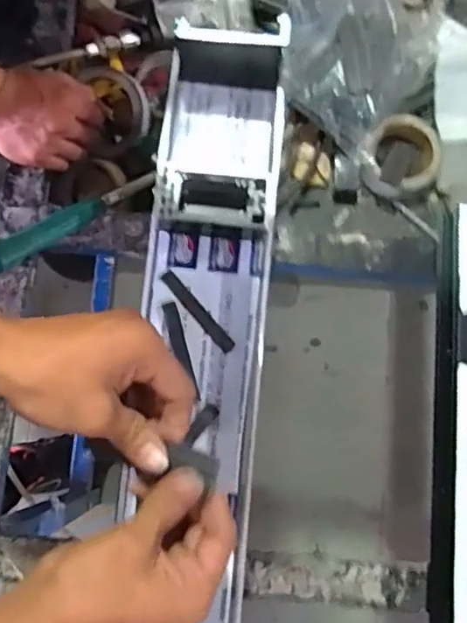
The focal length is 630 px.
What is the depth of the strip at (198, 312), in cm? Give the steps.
Opposite edges: (164, 273), (231, 350)
Actual size ~ 9.7 cm
Size in the image = sqrt((231 - 164)**2 + (350 - 273)**2) = 102 px
Depth = focal length * actual size / size in the image = 630 * 9.7 / 102 = 59.9 cm
